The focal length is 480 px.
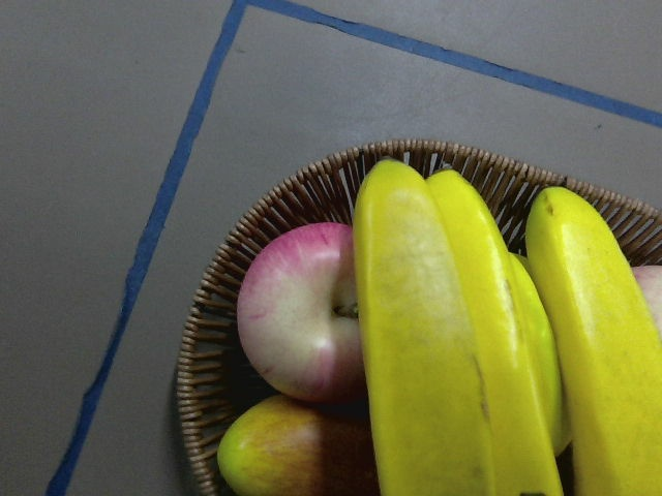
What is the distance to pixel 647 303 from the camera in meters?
0.193

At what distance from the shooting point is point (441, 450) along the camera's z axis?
150 millimetres

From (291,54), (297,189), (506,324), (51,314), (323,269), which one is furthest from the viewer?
(291,54)

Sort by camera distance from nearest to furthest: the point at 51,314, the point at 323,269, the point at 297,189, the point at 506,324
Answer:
the point at 506,324, the point at 323,269, the point at 297,189, the point at 51,314

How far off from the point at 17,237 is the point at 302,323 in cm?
18.8

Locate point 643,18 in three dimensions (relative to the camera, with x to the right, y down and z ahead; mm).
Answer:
(211, -155, 322)

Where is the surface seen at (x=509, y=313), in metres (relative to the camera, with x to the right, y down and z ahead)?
(0.064, 0.024, 0.173)

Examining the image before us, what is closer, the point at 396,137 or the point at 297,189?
the point at 297,189

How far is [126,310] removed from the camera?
268 mm

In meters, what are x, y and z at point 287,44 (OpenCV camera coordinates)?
(-0.028, -0.127, 0.300)

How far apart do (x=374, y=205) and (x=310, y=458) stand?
0.106 m

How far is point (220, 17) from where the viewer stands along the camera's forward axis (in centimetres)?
30.0

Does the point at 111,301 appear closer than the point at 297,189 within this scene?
No

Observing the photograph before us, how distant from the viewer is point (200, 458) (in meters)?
0.217

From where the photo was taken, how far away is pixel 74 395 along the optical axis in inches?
10.19

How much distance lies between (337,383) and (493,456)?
2.54 inches

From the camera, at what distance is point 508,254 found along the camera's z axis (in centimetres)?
19.3

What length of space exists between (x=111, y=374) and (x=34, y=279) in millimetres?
69

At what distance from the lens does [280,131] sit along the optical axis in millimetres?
291

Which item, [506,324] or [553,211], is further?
[553,211]

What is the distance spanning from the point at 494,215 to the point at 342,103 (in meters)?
0.115

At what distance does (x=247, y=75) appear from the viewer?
0.968ft

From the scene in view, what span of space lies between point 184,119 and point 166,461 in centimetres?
19.4
